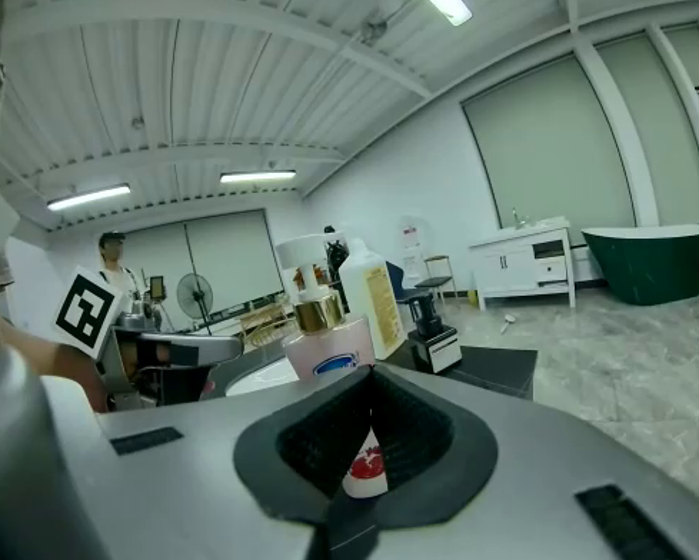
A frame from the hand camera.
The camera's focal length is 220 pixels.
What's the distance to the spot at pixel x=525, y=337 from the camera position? 1.39 m
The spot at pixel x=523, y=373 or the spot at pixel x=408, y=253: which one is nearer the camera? the spot at pixel x=523, y=373
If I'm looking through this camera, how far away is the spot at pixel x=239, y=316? 4.39 m
